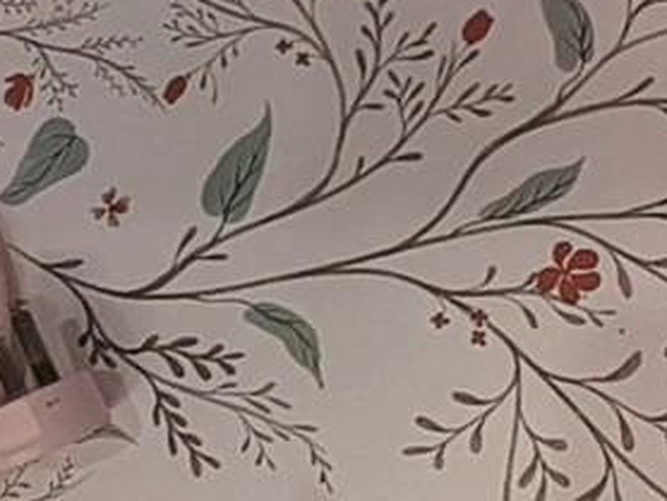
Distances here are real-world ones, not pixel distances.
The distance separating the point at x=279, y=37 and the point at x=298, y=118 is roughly 2.4 cm.
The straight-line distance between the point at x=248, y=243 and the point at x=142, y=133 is 4.4 cm.
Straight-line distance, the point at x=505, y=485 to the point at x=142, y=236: 11.7 cm.
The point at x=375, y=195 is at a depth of 21.1 cm.
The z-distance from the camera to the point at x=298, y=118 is 21.6 cm.
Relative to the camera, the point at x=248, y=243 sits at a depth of 21.6 cm.
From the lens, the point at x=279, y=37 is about 21.8 cm away.
